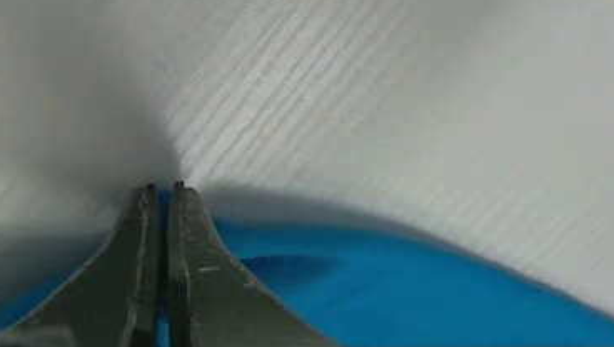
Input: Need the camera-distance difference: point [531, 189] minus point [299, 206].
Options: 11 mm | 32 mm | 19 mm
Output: 32 mm
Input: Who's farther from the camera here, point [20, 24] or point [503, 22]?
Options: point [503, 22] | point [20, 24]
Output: point [503, 22]
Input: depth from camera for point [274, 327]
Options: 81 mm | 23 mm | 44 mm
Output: 81 mm
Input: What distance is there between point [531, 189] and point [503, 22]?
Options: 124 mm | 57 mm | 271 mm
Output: 57 mm
